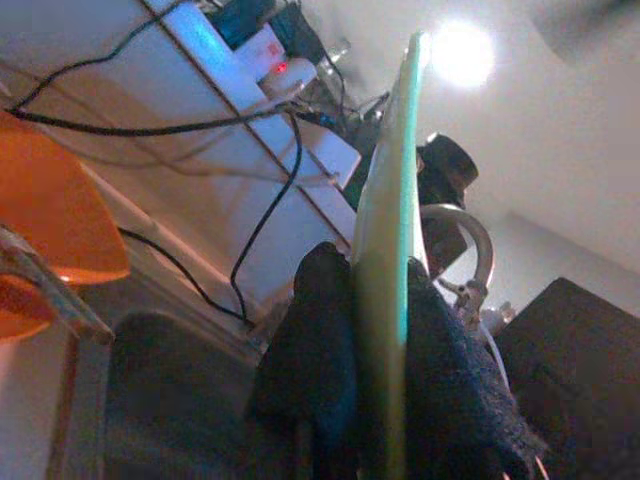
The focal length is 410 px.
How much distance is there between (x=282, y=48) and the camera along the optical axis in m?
0.50

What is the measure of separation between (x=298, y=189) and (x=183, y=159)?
0.494ft

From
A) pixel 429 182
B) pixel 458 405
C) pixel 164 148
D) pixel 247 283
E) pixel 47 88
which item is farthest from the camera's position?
pixel 429 182

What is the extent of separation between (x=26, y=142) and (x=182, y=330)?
0.802 feet

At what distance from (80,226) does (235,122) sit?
188 millimetres

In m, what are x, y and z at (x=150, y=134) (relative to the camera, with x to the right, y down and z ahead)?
(-0.158, -0.098, 0.376)

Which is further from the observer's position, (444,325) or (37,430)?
(37,430)

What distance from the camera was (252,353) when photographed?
0.57 m

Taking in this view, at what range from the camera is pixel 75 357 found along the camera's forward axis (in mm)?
277

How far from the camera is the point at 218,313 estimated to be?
0.57 meters

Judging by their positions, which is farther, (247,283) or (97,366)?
(247,283)

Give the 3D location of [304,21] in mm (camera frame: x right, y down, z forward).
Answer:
(-22, -275, 511)

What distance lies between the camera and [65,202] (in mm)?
328

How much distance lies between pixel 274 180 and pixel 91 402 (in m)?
0.34

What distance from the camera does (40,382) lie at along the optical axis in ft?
0.78

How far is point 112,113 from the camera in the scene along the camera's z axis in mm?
412

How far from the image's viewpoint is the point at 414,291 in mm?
71

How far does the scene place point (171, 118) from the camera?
0.44 m

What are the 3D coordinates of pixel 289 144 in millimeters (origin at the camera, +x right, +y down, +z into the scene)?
(-40, -116, 497)

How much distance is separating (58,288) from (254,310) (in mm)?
434

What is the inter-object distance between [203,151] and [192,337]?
0.22 meters

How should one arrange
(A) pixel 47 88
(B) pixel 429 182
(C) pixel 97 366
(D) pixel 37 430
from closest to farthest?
(D) pixel 37 430, (C) pixel 97 366, (A) pixel 47 88, (B) pixel 429 182
